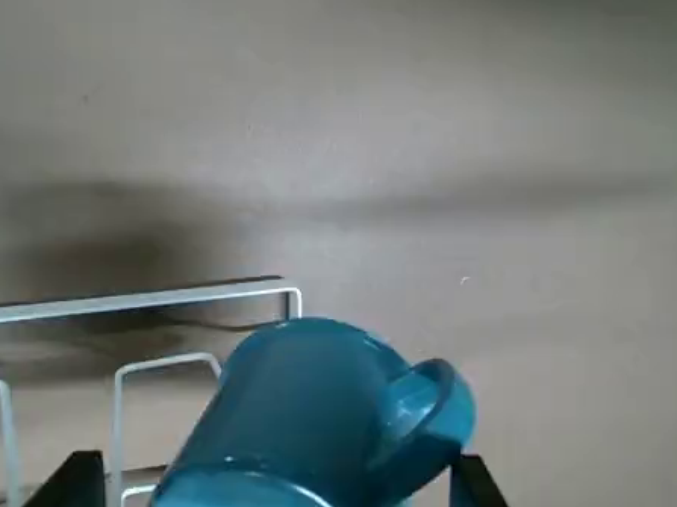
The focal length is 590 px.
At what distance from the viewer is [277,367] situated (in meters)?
0.17

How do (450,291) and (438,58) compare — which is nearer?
(438,58)

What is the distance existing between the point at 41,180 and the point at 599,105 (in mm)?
294

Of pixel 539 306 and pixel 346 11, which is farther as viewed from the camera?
pixel 539 306

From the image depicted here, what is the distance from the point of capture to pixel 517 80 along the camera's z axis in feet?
1.03

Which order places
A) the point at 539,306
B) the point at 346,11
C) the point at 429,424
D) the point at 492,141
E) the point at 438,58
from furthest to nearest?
the point at 539,306
the point at 492,141
the point at 438,58
the point at 346,11
the point at 429,424

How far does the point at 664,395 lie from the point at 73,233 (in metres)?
0.42

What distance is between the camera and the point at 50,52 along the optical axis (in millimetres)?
224

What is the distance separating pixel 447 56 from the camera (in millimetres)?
294

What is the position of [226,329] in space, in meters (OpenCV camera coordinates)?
(-0.055, 0.037, 0.284)

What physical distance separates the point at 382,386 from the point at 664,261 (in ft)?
1.03

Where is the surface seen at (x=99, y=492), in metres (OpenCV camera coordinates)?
(-0.057, 0.057, 0.134)

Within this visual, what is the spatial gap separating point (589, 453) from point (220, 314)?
0.30 meters

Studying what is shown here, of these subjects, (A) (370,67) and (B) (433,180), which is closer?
(A) (370,67)

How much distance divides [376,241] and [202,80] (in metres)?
0.12

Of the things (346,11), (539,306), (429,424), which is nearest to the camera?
(429,424)

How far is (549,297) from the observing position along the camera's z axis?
0.36 m

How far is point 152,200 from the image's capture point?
0.26m

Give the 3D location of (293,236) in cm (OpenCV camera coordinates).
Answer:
(-2.2, -0.8, 28.6)

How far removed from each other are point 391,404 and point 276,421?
32mm

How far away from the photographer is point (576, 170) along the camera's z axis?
1.139ft

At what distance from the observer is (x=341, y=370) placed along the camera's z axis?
0.542 feet

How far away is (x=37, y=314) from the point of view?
0.793 ft
